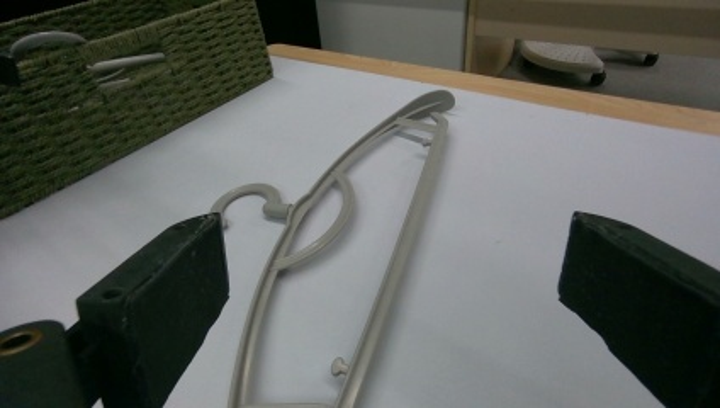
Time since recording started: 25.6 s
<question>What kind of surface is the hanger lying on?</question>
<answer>A white tabletop with a wood-toned edge</answer>
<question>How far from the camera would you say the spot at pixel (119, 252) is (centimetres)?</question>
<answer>30 centimetres</answer>
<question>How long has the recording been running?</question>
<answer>25.6 seconds</answer>
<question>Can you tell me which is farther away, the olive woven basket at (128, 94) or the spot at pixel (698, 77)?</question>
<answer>the spot at pixel (698, 77)</answer>
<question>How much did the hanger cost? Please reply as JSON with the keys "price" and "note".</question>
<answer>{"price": null, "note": "The photo doesn't show what the hanger cost."}</answer>
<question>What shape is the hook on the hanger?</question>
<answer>The hook is curved, like a rounded C or a question mark.</answer>
